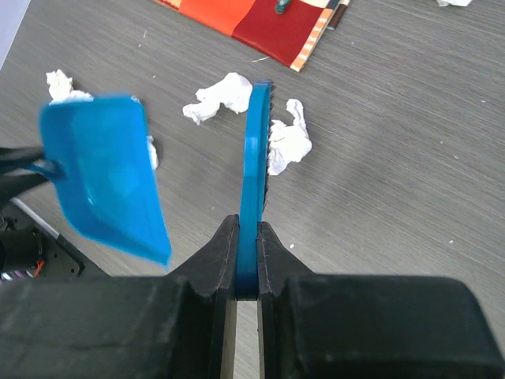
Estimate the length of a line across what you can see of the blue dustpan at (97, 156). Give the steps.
Physical size ~ 11.9 cm
Edges: (87, 101), (115, 247)
Apparent size = sqrt((115 - 87)**2 + (247 - 101)**2) = 149 px
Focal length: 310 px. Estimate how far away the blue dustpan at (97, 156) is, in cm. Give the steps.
Depth = focal length * physical size / apparent size = 310 * 11.9 / 149 = 24.8 cm
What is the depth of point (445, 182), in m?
0.33
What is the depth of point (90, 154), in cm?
25.9
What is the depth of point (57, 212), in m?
0.49
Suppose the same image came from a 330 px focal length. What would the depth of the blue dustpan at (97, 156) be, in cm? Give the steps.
Depth = focal length * physical size / apparent size = 330 * 11.9 / 149 = 26.4 cm
